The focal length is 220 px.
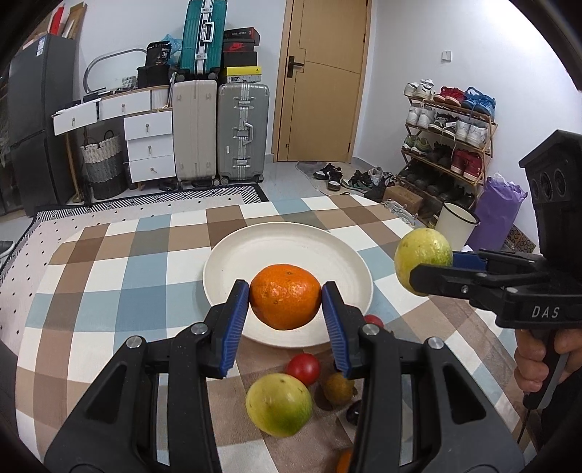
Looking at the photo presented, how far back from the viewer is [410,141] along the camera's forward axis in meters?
1.649

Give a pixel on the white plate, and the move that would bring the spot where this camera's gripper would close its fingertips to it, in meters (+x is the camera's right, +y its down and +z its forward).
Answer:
(255, 247), offset (-0.051, -0.003, 0.248)

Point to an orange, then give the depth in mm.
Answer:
(286, 296), 108 mm

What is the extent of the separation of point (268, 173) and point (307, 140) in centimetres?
71.2

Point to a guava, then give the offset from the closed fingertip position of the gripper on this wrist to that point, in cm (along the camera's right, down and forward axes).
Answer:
(422, 256), offset (10.3, -1.4, 1.4)

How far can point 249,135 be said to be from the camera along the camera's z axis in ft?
5.552

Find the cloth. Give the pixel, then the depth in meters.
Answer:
(109,291), 0.261 meters

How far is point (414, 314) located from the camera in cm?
28.7

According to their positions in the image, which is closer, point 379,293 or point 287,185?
point 379,293

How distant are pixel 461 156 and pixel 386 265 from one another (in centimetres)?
153.0

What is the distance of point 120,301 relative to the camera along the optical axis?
9.93 inches

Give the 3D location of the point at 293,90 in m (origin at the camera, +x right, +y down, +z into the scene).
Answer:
(0.086, -1.508, 2.109)

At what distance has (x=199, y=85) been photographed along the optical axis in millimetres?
1351

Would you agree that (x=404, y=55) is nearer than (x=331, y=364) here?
No

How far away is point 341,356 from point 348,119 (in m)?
2.902

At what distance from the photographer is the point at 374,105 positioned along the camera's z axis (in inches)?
91.00

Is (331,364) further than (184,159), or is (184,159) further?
(184,159)

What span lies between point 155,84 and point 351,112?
2.212m

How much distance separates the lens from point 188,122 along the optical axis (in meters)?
1.496

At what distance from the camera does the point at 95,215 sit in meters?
1.290

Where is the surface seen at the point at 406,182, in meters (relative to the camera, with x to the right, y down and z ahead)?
(1.090, -0.420, 1.772)
